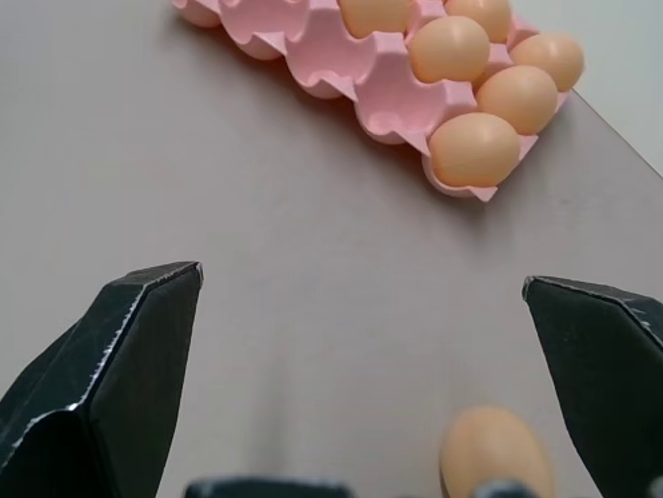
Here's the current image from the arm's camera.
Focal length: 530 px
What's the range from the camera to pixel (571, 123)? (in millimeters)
It's about 335 millimeters away.
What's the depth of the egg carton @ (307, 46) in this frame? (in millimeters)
The camera is 282 millimeters from the egg carton @ (307, 46).
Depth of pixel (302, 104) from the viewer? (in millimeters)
Roughly 294 millimeters.
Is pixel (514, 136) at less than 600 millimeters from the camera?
yes
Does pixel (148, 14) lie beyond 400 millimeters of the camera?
no
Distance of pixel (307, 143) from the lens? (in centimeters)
Approximately 28.1 centimeters.
